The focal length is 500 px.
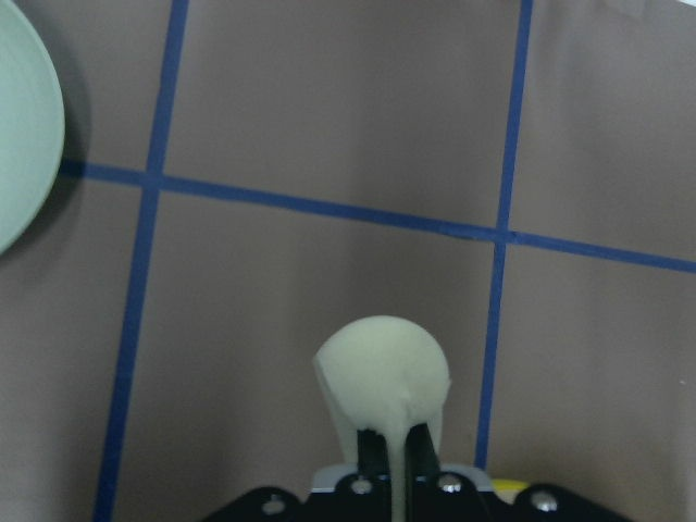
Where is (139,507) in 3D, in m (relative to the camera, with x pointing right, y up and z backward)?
(-0.124, -0.144, -0.292)

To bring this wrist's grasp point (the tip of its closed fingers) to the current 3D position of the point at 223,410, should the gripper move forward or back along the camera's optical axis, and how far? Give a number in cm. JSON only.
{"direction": "forward", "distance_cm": 14.8}

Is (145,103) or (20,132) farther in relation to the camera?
(145,103)

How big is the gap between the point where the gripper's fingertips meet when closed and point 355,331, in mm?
37

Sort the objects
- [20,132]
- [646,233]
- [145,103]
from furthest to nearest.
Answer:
1. [646,233]
2. [145,103]
3. [20,132]

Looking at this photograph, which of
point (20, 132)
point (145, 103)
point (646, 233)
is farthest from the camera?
point (646, 233)

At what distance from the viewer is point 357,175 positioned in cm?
34.5

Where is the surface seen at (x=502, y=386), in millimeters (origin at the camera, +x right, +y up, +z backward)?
(109, -92, -366)

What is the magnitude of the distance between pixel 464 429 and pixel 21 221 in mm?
303

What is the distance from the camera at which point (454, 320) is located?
35.8cm

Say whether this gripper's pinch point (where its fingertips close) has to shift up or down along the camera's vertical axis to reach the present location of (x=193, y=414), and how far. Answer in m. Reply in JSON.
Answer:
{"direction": "down", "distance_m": 0.035}

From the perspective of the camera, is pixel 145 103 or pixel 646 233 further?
pixel 646 233

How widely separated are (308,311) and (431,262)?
0.095 meters

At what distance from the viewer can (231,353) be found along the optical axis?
312mm

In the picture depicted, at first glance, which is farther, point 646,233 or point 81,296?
point 646,233

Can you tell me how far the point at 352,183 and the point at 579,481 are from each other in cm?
28.1

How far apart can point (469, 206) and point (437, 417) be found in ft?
0.732

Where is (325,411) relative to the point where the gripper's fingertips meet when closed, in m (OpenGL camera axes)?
(-0.029, -0.040, -0.167)

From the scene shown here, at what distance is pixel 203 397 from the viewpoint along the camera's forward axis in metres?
0.306

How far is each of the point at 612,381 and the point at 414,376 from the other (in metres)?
0.302

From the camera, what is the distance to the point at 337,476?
0.121 m

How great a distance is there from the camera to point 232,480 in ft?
1.009

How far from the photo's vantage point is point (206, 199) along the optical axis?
31.4 centimetres

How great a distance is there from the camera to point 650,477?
0.399 m

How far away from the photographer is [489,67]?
1.251 ft

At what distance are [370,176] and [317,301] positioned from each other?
9.4 cm

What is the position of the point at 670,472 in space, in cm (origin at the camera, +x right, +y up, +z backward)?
(25.7, -17.2, -40.5)
